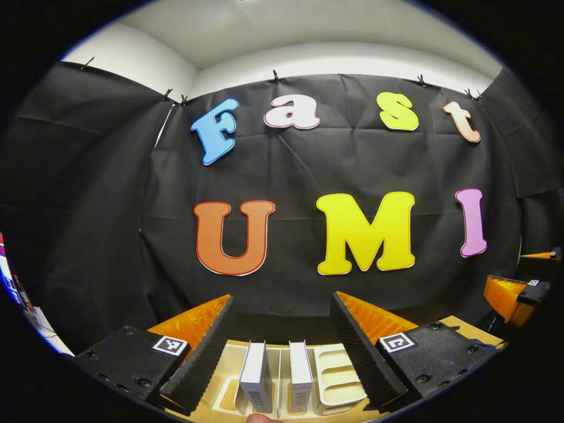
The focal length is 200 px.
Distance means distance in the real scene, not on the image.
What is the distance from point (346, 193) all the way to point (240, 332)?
71.7 cm

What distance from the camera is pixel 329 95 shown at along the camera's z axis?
723 millimetres

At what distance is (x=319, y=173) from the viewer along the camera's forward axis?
65.4 cm

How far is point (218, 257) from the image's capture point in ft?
2.101

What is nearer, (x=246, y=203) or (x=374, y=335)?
(x=374, y=335)

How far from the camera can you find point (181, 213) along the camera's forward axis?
2.249 feet

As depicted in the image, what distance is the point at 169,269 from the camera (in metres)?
0.645

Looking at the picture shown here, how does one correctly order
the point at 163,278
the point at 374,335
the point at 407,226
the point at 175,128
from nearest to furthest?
the point at 374,335
the point at 407,226
the point at 163,278
the point at 175,128

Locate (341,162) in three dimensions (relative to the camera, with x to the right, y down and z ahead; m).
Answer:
(0.213, -0.202, 0.649)

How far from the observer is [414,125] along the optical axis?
0.602 m

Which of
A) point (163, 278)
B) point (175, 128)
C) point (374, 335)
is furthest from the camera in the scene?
point (175, 128)

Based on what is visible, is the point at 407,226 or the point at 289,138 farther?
the point at 289,138

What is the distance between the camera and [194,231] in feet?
2.199

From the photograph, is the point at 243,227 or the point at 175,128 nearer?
the point at 243,227

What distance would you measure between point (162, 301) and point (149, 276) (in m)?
0.141

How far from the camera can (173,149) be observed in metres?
0.763

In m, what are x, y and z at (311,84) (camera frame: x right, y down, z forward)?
(0.143, -0.724, 0.754)

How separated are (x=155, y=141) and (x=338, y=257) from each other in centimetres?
101.2

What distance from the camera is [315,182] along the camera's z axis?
64.8 centimetres

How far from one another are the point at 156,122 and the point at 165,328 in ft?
3.553

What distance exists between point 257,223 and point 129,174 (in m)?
0.626

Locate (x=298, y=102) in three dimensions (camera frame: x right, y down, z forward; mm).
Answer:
(70, -555, 736)

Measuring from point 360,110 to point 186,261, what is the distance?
100.7 cm
